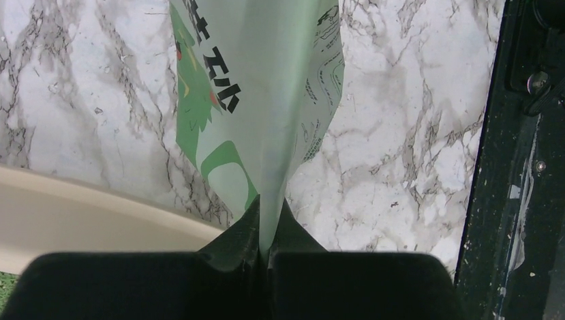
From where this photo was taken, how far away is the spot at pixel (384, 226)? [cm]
33.6 centimeters
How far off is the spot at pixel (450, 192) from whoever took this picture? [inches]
13.5 inches
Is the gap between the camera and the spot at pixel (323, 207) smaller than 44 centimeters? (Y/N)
Y
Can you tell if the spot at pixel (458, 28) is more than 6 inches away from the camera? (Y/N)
Y
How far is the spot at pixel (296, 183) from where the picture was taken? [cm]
32.1 centimeters
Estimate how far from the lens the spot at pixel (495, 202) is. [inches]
13.8 inches
